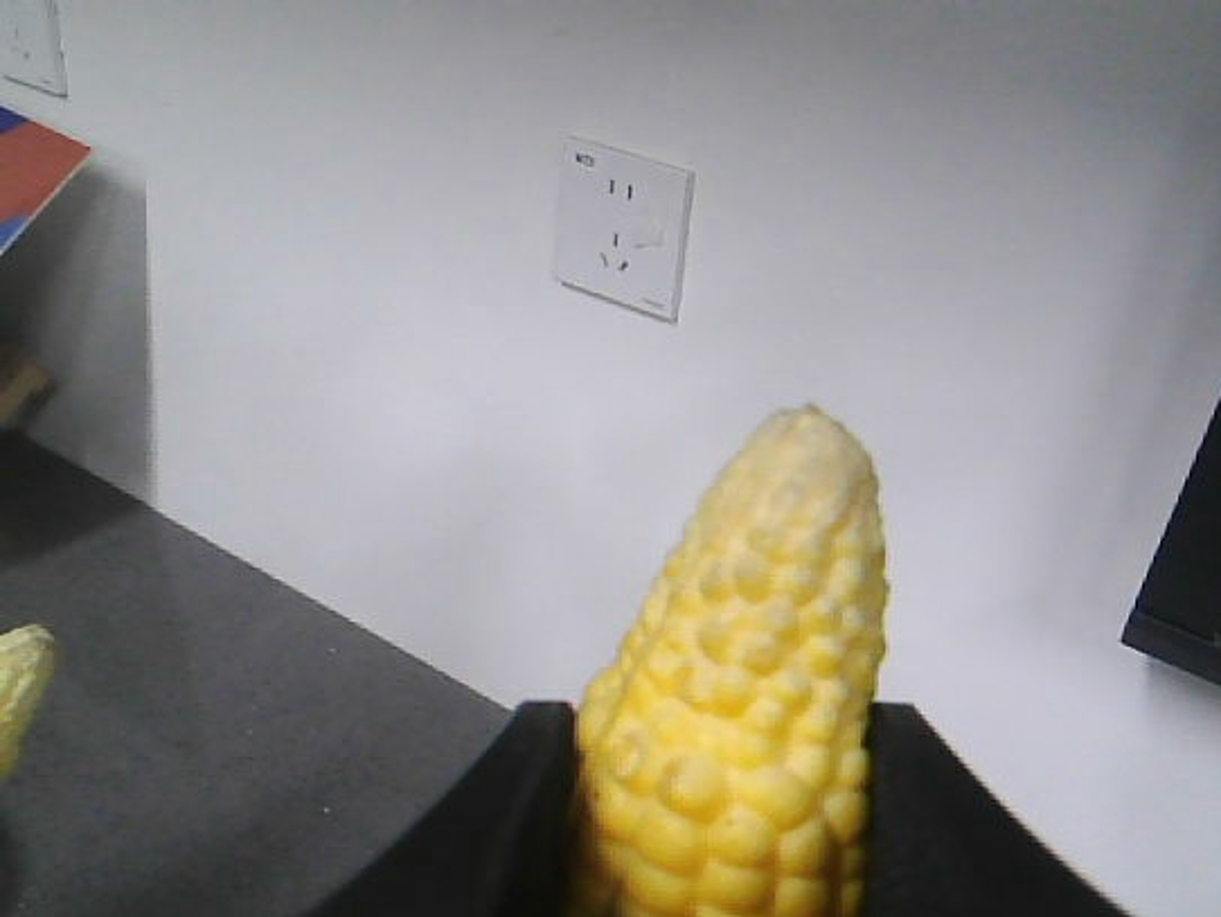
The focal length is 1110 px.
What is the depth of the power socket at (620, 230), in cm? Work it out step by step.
Real size ≈ 8.7 cm
Edge pixels: (612, 300), (629, 155)
Size in the image = sqrt((629 - 612)^2 + (300 - 155)^2) = 146 px
Distance = focal length * real size / size in the image = 1110 * 8.7 / 146 = 66.1 cm
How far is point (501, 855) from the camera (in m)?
0.083
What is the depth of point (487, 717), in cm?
87.3
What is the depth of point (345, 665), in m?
0.901
